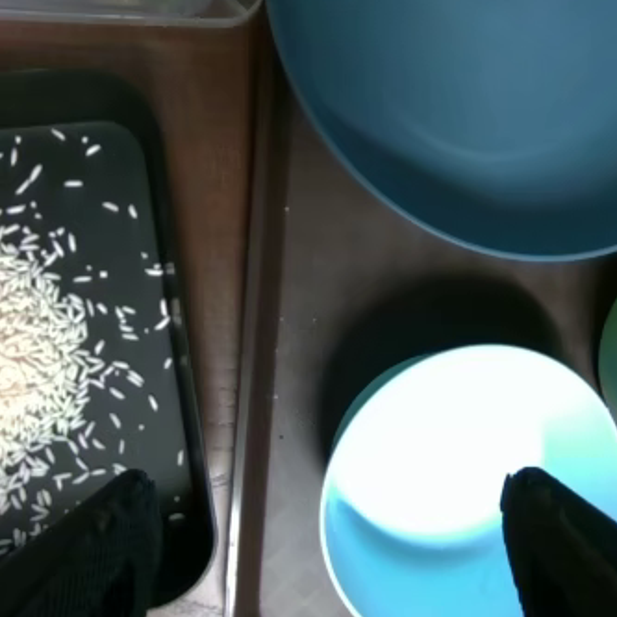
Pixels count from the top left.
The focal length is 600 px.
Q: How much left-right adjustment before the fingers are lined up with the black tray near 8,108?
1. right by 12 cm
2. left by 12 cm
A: 2
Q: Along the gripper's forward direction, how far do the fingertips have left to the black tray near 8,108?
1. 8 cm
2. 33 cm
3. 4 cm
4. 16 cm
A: 4
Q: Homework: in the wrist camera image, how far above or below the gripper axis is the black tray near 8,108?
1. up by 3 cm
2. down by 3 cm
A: 1
